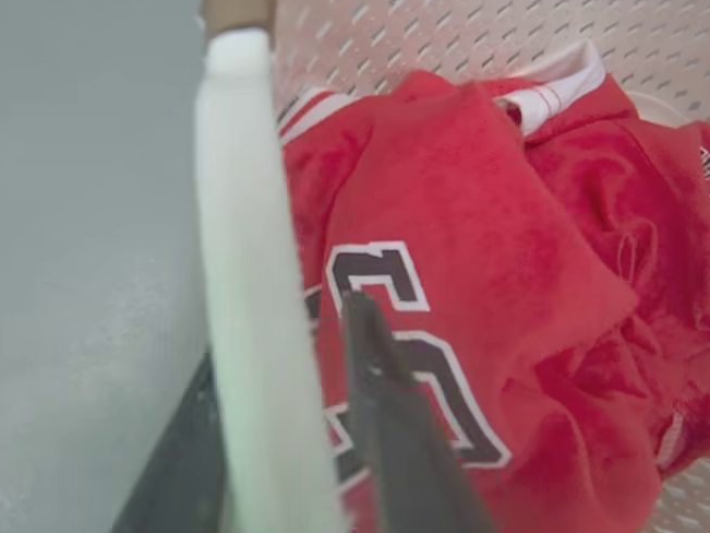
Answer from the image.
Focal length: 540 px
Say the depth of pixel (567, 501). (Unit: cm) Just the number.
12
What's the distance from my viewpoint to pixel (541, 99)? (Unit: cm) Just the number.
21
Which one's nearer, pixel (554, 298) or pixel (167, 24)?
pixel (554, 298)
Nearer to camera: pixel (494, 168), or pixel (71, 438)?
pixel (494, 168)
